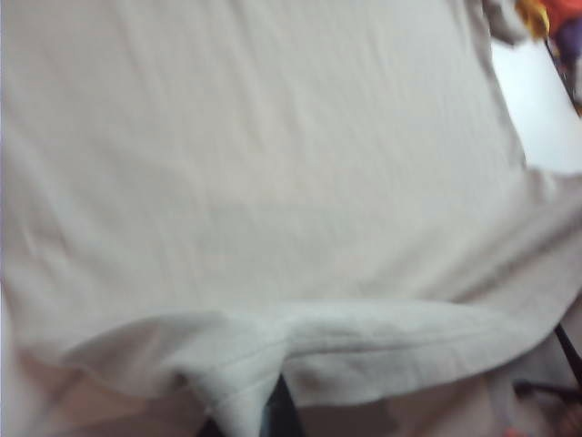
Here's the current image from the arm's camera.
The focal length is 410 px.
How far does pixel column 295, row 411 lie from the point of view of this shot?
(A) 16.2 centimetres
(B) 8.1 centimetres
B
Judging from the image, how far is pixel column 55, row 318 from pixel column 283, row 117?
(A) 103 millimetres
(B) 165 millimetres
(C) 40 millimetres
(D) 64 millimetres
B
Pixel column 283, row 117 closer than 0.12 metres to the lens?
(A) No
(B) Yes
A
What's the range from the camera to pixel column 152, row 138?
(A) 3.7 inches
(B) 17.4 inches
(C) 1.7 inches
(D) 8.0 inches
D
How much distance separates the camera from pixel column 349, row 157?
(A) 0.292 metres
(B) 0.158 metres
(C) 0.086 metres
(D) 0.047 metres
A
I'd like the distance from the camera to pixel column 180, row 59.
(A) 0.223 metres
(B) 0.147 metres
A
